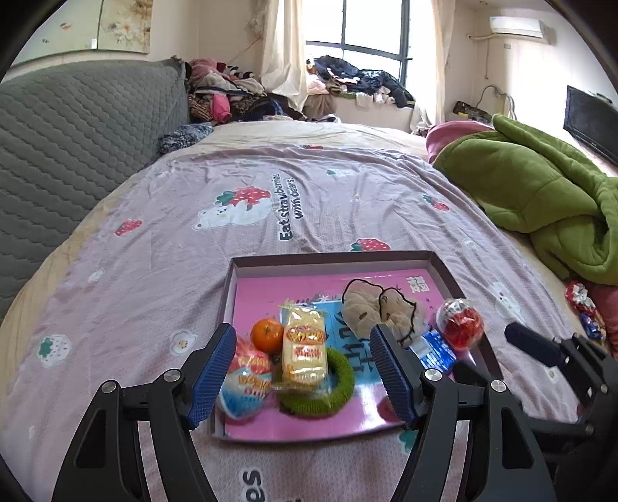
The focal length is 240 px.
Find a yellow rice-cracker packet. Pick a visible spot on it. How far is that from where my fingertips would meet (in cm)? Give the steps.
Where the fingertips would meet: at (304, 327), depth ≈ 13.1 cm
Yellow rice-cracker packet: at (303, 360), depth ≈ 19.0 cm
Ahead = object depth - fingertip depth = 19.0 - 13.1 = 5.9 cm
Right of the fingertips ≈ -0.1 cm
Down from the fingertips ≈ 4.5 cm
Straight-line distance = √(ahead² + right² + down²) = √(5.9² + (-0.1)² + 4.5²) = 7.4 cm
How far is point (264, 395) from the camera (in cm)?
17.7
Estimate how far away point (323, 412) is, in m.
0.181
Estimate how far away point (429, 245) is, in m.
0.388
